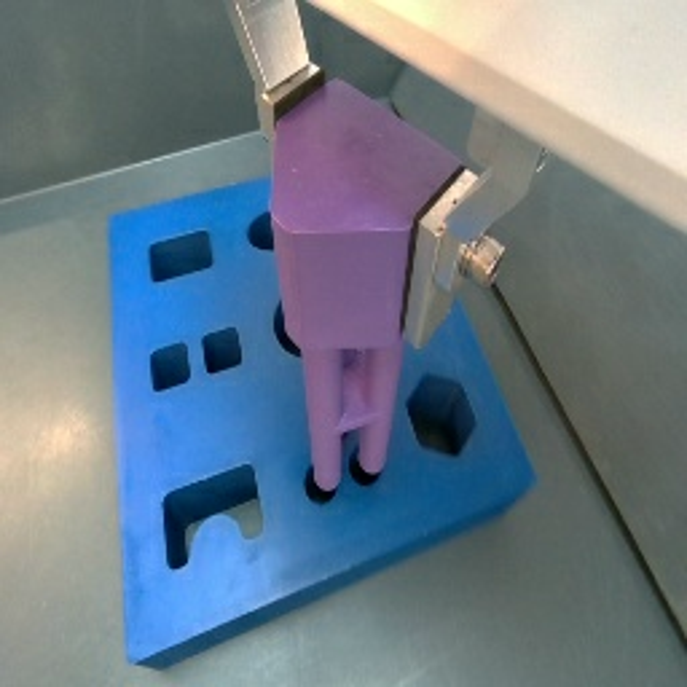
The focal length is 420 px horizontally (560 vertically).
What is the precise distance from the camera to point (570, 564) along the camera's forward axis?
0.27m

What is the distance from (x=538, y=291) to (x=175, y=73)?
34.0 cm

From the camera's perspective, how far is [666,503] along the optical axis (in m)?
0.26

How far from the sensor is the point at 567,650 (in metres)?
0.25

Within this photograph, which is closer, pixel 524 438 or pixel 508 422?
pixel 508 422

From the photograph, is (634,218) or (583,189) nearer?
(634,218)

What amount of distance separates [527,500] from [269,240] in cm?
23.9

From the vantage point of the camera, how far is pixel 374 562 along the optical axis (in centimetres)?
22.9

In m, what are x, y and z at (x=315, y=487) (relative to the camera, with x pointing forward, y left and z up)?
(0.250, 0.012, -0.065)

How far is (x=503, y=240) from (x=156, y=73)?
319 mm

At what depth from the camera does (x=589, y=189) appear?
1.007 feet

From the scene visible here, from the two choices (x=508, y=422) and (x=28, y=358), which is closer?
(x=508, y=422)

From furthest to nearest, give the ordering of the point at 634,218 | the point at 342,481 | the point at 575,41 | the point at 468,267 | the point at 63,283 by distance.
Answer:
the point at 63,283 → the point at 634,218 → the point at 342,481 → the point at 468,267 → the point at 575,41

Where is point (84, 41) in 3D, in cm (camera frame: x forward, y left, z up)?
(33.1, 20.0, 18.1)

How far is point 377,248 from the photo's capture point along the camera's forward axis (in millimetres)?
111

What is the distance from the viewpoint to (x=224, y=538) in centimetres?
21.9

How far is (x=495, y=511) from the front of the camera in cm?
25.3

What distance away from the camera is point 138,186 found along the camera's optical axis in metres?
0.39

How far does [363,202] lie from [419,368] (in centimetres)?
16.6

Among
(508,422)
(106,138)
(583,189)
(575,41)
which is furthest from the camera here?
(106,138)

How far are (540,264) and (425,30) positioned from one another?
0.29 m

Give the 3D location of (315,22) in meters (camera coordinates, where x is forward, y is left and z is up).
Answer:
(0.390, 0.019, 0.226)

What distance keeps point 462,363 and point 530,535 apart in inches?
3.88
